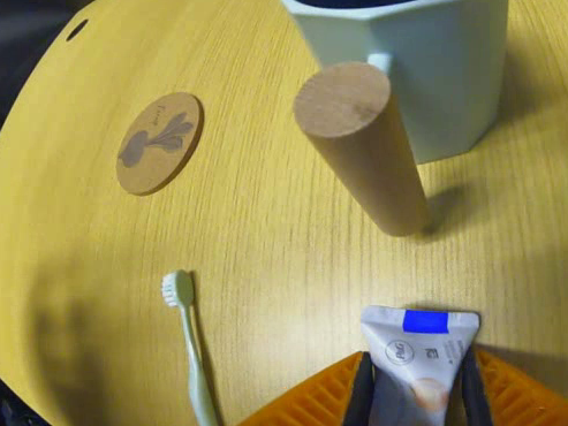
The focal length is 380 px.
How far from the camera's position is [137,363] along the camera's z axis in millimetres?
220

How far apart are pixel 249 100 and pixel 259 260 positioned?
0.117 m

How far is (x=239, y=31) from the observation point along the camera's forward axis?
10.47 inches

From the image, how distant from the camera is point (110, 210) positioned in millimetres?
268

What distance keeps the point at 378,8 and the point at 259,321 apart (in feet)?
0.545

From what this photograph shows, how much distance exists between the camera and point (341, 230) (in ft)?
0.586

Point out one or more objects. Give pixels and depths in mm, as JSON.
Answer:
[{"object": "toothbrush", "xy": [194, 351], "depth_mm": 194}, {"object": "cup", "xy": [417, 28], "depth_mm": 87}]

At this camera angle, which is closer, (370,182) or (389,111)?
(389,111)

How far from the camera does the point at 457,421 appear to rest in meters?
0.119

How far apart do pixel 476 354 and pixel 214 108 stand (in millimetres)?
227

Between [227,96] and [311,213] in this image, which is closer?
[311,213]

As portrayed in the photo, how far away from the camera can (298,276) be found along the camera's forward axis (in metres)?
0.182

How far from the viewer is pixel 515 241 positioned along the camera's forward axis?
13.8 centimetres

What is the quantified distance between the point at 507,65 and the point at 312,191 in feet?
0.444

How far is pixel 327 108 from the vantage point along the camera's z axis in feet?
0.263

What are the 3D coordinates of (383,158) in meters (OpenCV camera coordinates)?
(0.024, -0.016, 0.089)

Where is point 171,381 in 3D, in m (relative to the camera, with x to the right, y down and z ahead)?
(-0.081, 0.115, 0.204)

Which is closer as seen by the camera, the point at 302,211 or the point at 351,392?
the point at 351,392
